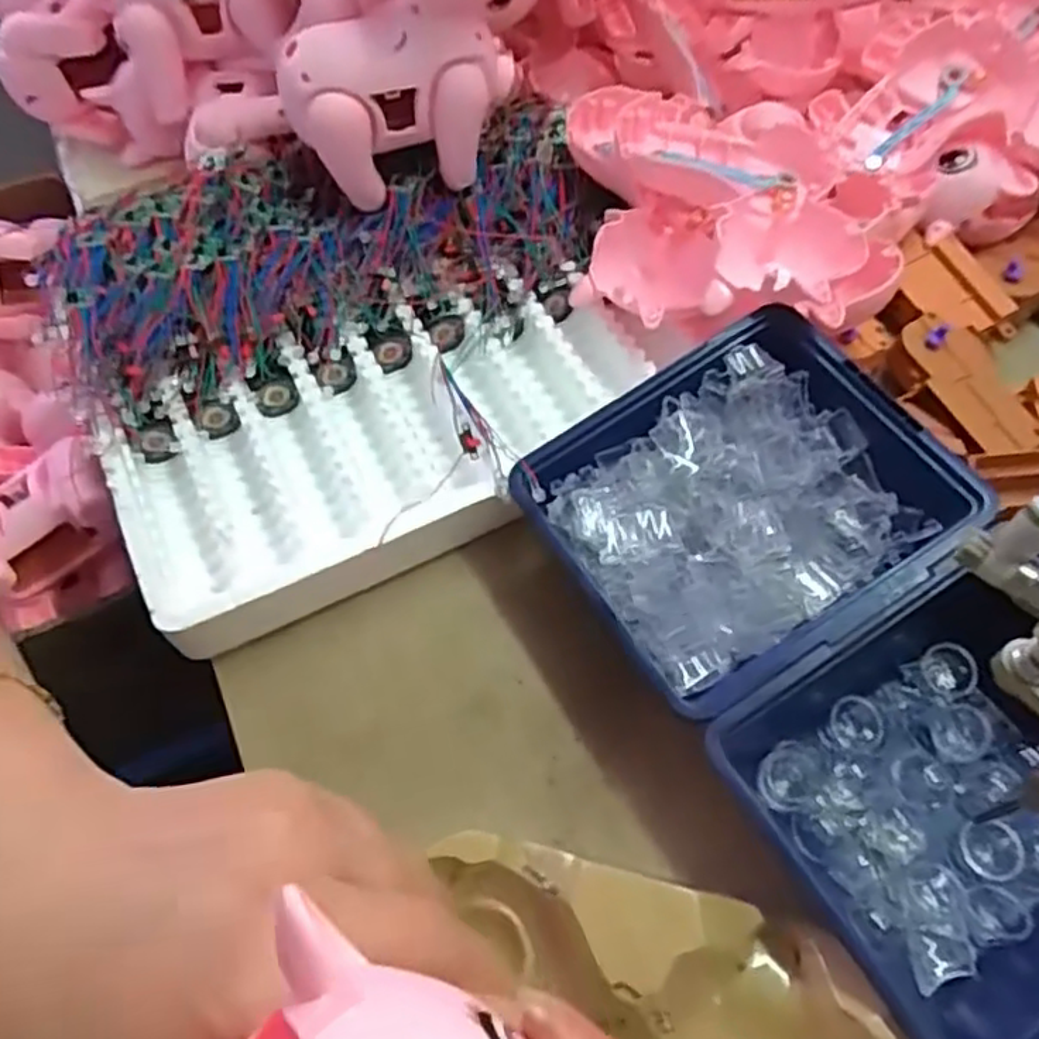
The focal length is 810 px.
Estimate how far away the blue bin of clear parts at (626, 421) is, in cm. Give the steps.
Opposite edges: (597, 608), (884, 389)
True span ≈ 16.9 cm
Span in pixels = √((884 - 597)² + (608 - 389)²) = 361 px
Distance = focal length × true span / span in pixels = 810 × 16.9 / 361 = 37.9 cm
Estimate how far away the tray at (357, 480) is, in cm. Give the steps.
Opposite edges: (136, 575), (680, 339)
True span ≈ 31.1 cm
Span in pixels = √((680 - 136)² + (575 - 339)²) = 593 px
Distance = focal length × true span / span in pixels = 810 × 31.1 / 593 = 42.5 cm
